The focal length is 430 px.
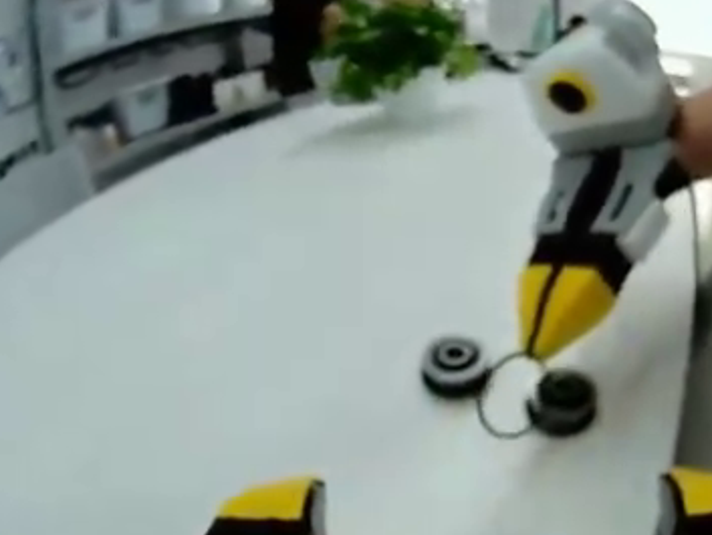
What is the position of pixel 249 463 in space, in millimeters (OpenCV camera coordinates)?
(-73, 118, 243)

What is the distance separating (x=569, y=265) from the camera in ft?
0.620

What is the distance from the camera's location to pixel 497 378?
261mm

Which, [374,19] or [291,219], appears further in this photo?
[374,19]

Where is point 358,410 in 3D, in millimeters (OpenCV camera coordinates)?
(-2, 90, 264)

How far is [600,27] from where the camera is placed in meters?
0.172

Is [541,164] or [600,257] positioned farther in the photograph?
[541,164]

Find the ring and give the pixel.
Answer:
(511, 396)

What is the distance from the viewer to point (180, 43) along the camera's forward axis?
7.351ft

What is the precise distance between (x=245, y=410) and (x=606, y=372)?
0.248 m

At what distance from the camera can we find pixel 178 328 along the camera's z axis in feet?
1.270

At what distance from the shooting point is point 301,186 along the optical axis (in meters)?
0.656

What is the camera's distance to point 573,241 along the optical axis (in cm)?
20.0

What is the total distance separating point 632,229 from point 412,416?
0.167 metres

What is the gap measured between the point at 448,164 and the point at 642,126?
18.74 inches

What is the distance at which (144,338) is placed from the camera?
0.383 meters

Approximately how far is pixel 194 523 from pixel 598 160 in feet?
1.052
